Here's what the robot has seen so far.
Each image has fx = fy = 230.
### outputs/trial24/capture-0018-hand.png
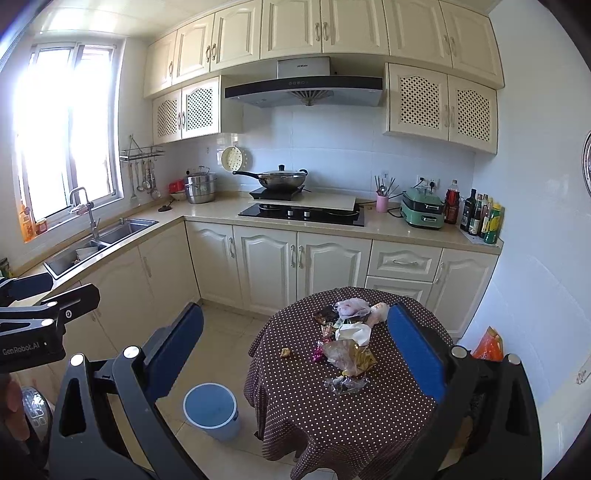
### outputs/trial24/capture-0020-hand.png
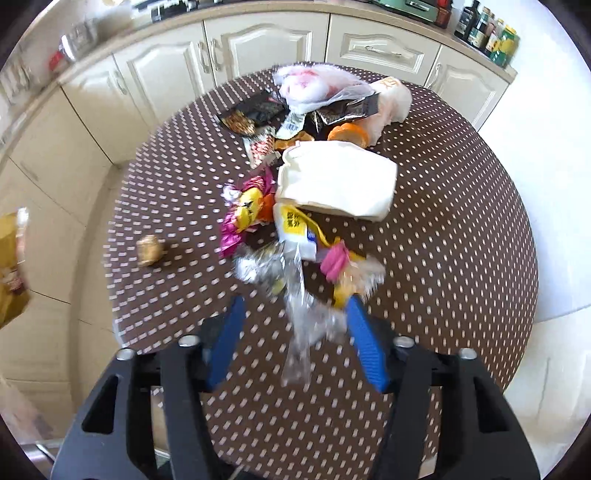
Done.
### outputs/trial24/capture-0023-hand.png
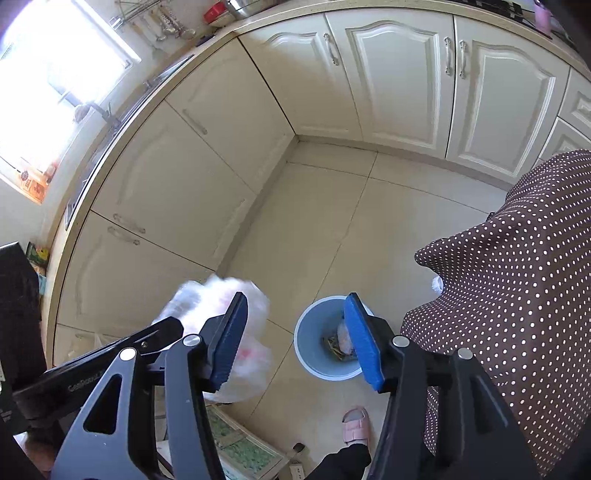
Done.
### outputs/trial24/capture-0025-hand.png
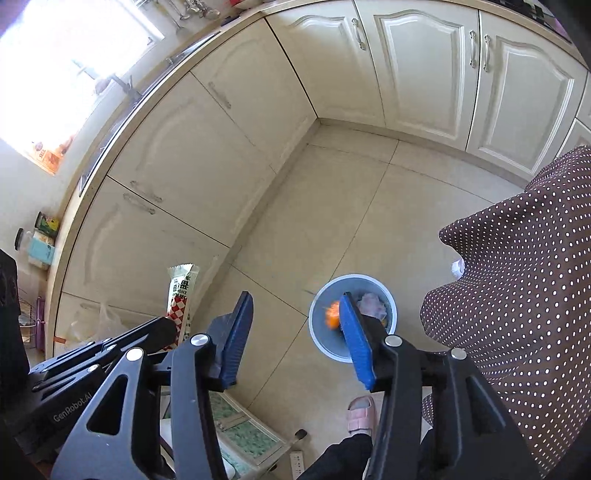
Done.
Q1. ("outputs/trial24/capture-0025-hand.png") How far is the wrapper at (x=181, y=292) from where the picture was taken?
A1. 13.9 centimeters

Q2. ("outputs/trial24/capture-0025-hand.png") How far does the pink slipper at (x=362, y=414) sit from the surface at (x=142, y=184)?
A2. 104.7 centimeters

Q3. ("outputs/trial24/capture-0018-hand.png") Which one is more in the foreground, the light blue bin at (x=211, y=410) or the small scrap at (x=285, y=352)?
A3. The small scrap

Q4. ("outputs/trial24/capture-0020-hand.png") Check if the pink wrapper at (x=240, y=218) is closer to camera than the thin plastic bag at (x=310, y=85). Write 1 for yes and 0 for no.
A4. 1

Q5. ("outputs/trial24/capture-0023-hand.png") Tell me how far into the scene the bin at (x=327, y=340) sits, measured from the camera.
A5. 74.1 centimeters

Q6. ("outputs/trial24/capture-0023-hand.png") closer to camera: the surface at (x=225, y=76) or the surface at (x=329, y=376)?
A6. The surface at (x=329, y=376)

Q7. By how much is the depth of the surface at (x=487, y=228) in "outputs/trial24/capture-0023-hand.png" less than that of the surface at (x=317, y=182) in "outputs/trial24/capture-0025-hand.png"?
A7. 84.6 centimeters

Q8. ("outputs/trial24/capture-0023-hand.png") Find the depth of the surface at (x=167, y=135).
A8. 59.9 centimeters

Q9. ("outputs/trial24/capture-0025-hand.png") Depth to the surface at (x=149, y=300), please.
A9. 74.1 centimeters

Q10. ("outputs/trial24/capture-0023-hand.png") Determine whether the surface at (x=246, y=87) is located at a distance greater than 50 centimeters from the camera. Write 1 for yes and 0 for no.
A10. 1

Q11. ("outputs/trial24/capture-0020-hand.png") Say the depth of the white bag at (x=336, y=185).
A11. 16.2 centimeters

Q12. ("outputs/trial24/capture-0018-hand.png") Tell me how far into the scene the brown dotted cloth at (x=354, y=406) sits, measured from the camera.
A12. 37.7 centimeters

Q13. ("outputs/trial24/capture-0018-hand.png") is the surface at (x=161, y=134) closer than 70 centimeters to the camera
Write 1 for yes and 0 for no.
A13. 0

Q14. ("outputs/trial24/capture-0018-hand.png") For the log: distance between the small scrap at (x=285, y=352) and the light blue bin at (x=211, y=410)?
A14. 72.3 centimeters

